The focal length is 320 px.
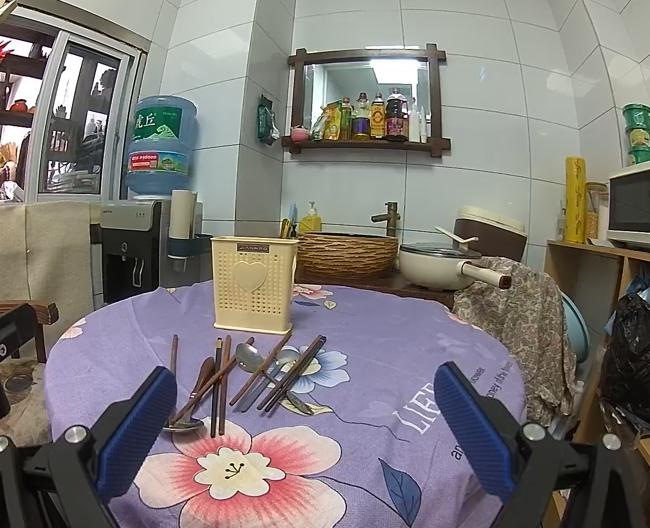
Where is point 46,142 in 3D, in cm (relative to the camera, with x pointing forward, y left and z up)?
(81.4, 105.8, 48.7)

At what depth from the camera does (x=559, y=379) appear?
0.806 meters

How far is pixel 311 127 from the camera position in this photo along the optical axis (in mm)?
1489

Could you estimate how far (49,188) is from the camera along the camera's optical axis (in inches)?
33.97

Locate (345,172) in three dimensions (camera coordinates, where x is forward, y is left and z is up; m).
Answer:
(1.455, -0.100, 0.428)

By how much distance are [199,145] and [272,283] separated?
3.160ft

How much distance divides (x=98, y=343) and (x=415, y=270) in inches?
34.19

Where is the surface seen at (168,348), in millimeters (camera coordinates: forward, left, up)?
(419, 229, -123)

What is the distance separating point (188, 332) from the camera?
0.487 metres

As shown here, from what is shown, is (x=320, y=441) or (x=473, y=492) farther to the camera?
(x=320, y=441)

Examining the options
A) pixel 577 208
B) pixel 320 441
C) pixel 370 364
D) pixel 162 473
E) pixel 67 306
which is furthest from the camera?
pixel 577 208

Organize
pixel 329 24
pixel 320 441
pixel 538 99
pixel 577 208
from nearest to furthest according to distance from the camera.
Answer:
1. pixel 320 441
2. pixel 577 208
3. pixel 538 99
4. pixel 329 24

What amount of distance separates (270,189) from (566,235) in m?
1.348

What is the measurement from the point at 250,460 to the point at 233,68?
1.369m

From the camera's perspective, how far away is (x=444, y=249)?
0.975 metres

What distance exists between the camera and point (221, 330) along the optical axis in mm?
518

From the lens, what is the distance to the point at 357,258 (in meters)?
1.056

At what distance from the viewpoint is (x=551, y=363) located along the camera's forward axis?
32.51 inches

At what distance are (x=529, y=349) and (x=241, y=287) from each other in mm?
882

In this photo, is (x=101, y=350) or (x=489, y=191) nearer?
(x=101, y=350)

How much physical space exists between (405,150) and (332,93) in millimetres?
471

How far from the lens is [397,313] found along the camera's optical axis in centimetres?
66.0

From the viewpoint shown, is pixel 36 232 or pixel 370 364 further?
pixel 36 232
